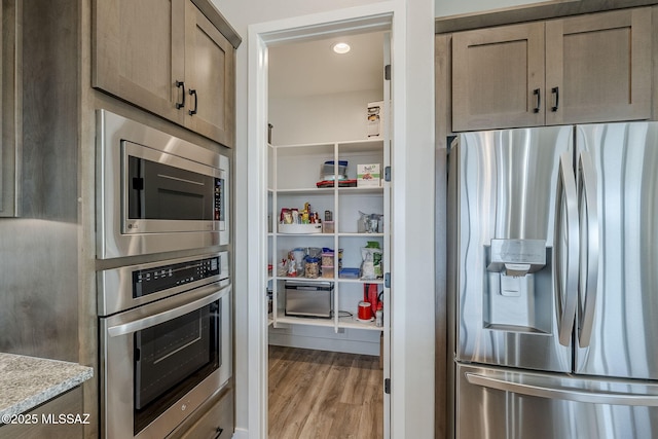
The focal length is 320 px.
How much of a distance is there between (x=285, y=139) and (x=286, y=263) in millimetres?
1282

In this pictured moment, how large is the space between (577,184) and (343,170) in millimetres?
2004

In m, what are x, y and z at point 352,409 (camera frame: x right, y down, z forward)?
(0.16, 1.31, 2.18)

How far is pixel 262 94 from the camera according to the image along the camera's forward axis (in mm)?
1719

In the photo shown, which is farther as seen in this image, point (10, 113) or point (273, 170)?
point (273, 170)

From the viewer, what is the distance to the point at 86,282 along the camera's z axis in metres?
0.94

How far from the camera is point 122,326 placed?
3.34ft

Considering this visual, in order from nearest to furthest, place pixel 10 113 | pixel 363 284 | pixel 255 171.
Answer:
pixel 10 113 < pixel 255 171 < pixel 363 284

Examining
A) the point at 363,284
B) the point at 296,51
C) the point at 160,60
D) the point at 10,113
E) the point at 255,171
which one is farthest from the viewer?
the point at 363,284

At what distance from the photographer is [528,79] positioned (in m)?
1.44

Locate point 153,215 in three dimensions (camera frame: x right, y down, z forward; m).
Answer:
(-0.65, -0.02, 1.17)

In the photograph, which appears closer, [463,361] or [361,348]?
[463,361]

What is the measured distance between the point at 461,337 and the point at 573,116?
3.58ft

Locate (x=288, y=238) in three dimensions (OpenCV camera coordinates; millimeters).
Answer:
(-417, 190, 3244)

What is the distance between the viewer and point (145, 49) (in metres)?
1.14

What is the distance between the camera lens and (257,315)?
1.68 meters

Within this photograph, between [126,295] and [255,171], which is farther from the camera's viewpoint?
[255,171]

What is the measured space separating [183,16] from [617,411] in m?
2.27

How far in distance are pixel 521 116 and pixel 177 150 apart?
5.00 feet

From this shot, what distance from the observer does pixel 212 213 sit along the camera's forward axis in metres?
1.53

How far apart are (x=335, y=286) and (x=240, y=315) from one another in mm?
1198

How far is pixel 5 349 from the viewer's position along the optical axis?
1.00 m

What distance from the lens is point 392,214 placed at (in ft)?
5.08
